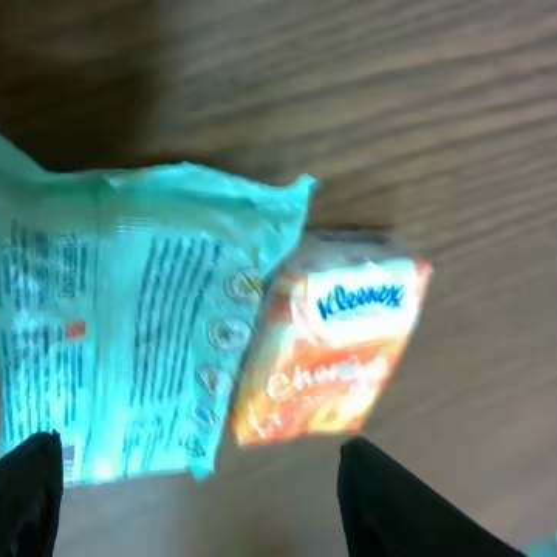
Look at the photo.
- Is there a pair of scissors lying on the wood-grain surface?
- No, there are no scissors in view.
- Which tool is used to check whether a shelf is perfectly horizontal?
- A spirit level
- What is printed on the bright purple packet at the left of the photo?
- The packet at the left is teal, not purple, and it has lines of small dark text and a column of round symbols.
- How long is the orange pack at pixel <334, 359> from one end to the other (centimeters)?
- About 7.7 centimetres, I think.
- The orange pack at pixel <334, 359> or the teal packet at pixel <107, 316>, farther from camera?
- It's the orange pack.
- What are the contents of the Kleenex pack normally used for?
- They are tissues, normally used for wiping the nose, face or hands.
